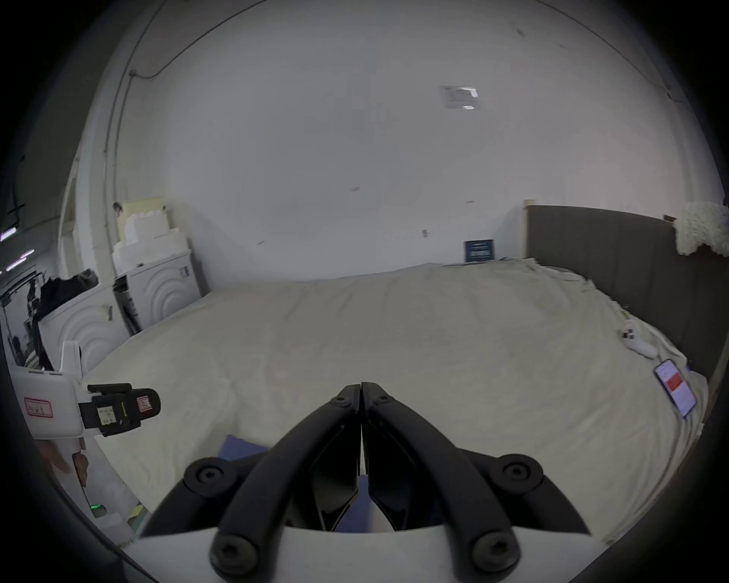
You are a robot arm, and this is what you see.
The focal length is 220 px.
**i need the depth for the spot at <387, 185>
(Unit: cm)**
104.5 centimeters.

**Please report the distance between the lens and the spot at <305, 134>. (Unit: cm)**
97.6 centimeters.

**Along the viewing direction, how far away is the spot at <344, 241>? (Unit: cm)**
117.3 centimeters.

